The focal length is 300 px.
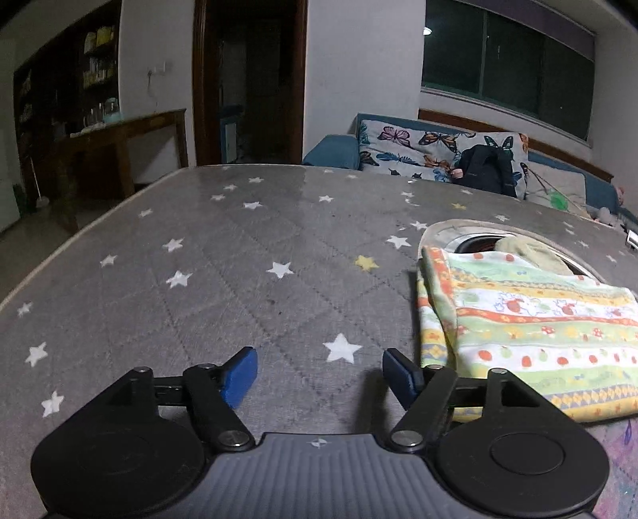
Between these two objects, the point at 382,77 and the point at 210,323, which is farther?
the point at 382,77

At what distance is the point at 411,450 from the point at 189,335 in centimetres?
18.1

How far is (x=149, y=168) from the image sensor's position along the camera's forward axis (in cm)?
221.1

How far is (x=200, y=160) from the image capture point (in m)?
2.181

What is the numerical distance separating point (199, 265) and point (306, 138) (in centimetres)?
196.5

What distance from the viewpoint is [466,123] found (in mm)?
1712

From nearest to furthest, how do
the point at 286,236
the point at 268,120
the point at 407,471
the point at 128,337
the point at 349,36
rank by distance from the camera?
the point at 407,471, the point at 128,337, the point at 286,236, the point at 349,36, the point at 268,120

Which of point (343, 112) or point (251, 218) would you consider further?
point (343, 112)

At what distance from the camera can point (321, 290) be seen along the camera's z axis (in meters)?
0.246

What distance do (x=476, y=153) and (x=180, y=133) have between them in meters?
2.193

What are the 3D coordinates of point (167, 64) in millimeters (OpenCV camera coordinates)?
(-1268, -1778, 1681)

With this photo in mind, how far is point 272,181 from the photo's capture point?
48.7 cm

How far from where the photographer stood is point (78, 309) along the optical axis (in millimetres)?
204

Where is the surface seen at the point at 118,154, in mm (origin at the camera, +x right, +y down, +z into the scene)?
(-1274, -784, 1392)

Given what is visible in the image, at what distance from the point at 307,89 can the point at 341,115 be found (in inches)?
12.18

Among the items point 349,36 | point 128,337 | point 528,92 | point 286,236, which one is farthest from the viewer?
point 528,92

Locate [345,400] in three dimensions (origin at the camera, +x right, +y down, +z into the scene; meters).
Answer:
(0.015, 0.071, 0.160)

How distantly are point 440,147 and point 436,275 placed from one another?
67.11 inches

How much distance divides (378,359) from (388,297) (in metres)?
0.070

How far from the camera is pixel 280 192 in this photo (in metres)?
0.445

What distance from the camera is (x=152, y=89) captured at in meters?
1.821

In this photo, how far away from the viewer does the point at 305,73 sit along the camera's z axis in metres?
1.664
